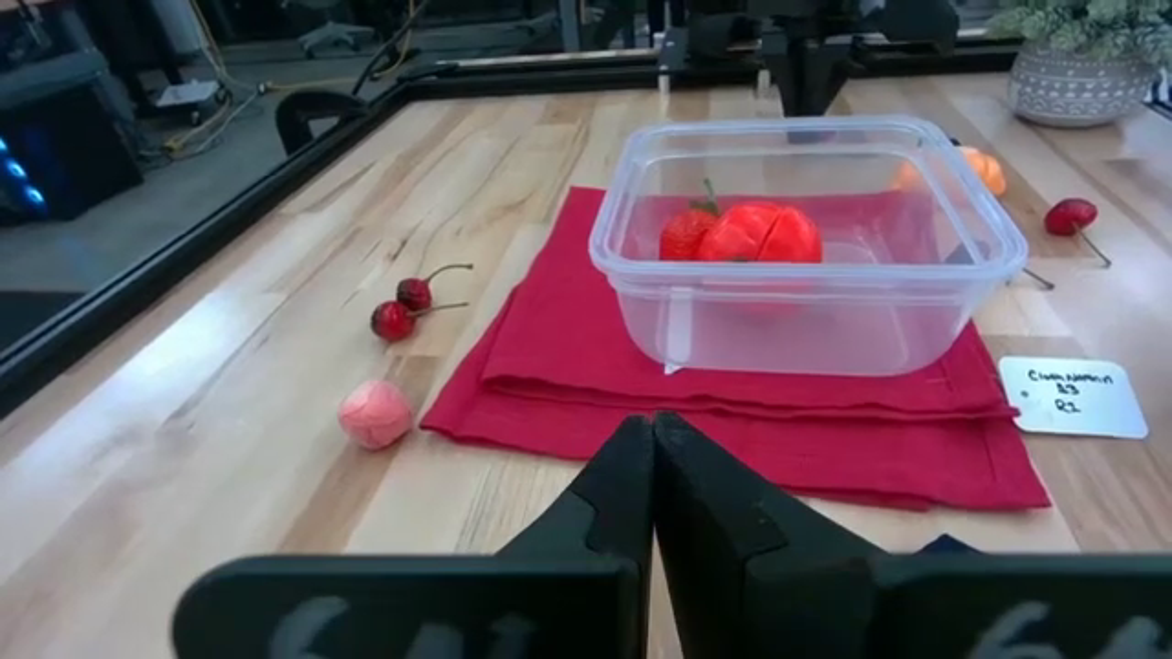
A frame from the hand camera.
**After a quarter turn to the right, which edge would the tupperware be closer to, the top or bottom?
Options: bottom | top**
bottom

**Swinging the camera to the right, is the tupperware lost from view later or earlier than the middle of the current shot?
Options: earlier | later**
later

